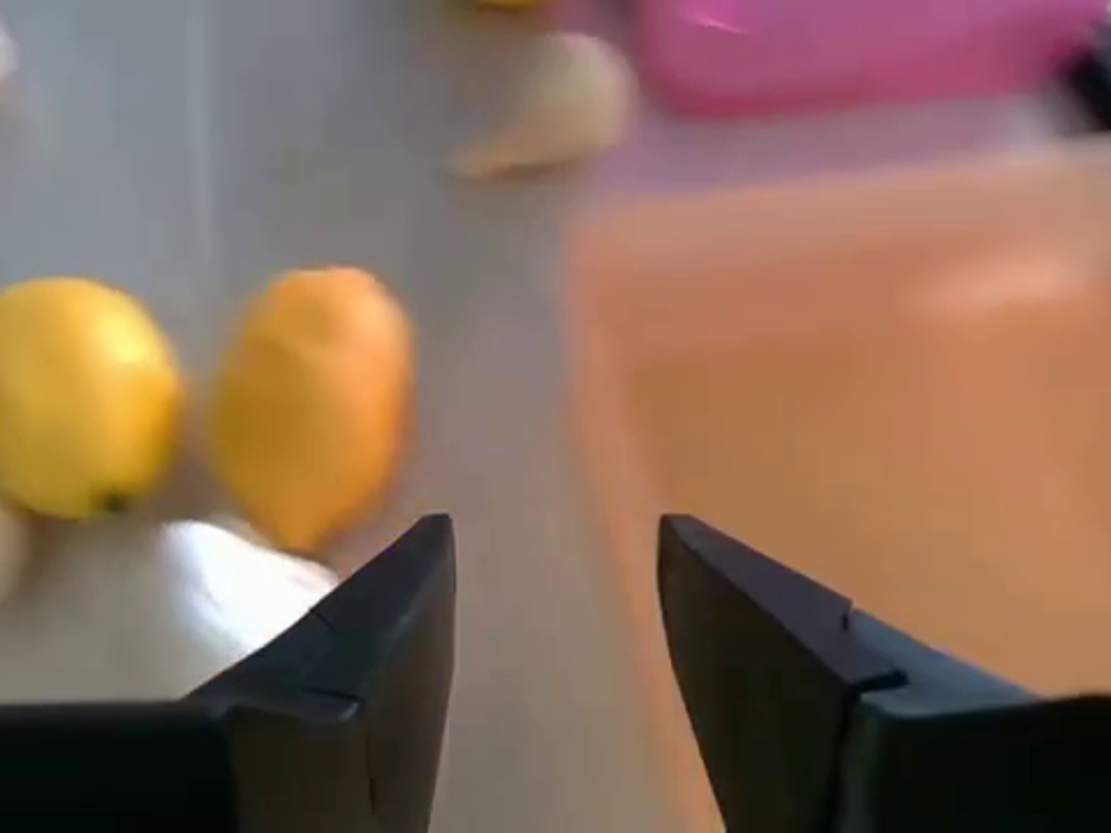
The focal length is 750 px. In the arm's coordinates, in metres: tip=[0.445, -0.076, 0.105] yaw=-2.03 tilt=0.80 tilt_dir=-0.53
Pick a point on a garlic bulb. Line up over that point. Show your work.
Garlic bulb: at (246, 588)
Spot straight below the gripper: (512, 654)
Offset right in the picture ≈ -0.062 m
Offset up in the picture ≈ 0.006 m
Picture right, in the arm's axes = (cos(yaw), sin(yaw)) = (cos(-2.03), sin(-2.03)) = (-0.443, -0.896)
Picture up, in the arm's axes = (-sin(yaw), cos(yaw)) = (0.896, -0.443)
Move = offset right * picture right + offset up * picture up = -0.062 * (-0.443, -0.896) + 0.006 * (0.896, -0.443) = (0.033, 0.053) m
Goal = tip + move = (0.445, -0.076) + (0.033, 0.053) = (0.478, -0.023) m
Distance to move = sqrt(0.033^2 + 0.053^2) = 0.062 m
Lined up to begin with (within 0.02 m)? 0.062 >= 0.02, so no
